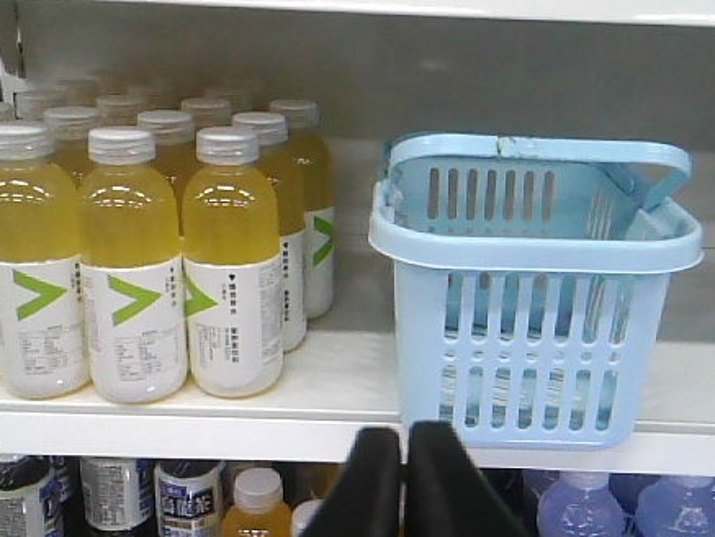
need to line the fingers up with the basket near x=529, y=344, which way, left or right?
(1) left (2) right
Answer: (2)
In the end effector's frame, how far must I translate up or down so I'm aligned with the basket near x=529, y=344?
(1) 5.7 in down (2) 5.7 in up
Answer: (1)
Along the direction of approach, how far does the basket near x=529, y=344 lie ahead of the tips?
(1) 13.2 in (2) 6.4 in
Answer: (1)
